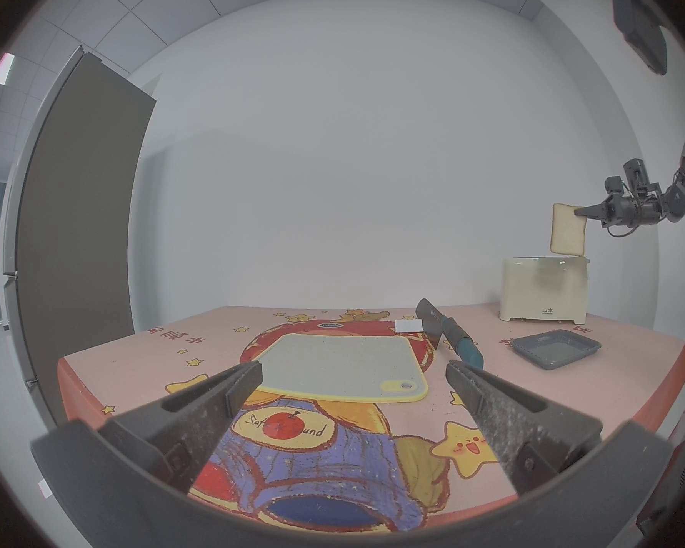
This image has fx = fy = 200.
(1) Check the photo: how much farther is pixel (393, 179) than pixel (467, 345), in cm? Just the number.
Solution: 40.4
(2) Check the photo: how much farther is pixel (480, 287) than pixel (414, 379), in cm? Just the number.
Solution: 37.4
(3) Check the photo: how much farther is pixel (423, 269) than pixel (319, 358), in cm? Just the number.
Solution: 31.6
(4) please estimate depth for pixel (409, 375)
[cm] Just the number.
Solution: 24.4
